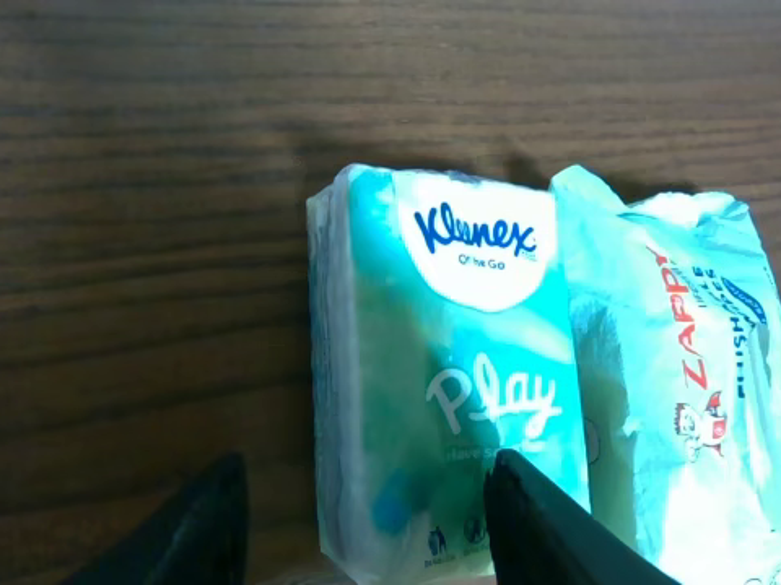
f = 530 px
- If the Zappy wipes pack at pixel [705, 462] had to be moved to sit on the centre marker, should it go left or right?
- Left.
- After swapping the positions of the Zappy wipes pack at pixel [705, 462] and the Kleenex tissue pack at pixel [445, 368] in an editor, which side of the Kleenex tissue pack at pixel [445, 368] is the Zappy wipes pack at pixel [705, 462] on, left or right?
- Left.
